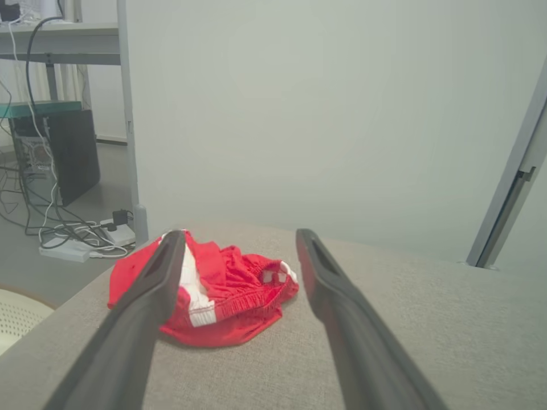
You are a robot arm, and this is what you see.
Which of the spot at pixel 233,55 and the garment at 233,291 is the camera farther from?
spot at pixel 233,55
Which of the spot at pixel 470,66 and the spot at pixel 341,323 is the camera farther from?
spot at pixel 470,66
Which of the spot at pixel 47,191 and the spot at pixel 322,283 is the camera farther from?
spot at pixel 47,191
